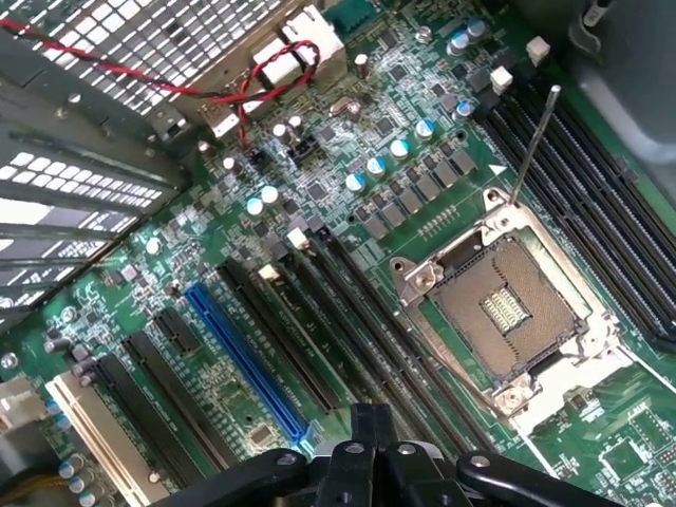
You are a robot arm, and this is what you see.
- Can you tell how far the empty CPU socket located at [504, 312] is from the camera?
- about 20.1 cm
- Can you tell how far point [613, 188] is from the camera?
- about 19.6 cm
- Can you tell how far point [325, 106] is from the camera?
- about 20.6 cm
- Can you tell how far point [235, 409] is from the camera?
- about 21.2 cm
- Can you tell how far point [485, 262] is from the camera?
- about 20.0 cm
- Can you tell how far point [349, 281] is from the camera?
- about 20.5 cm
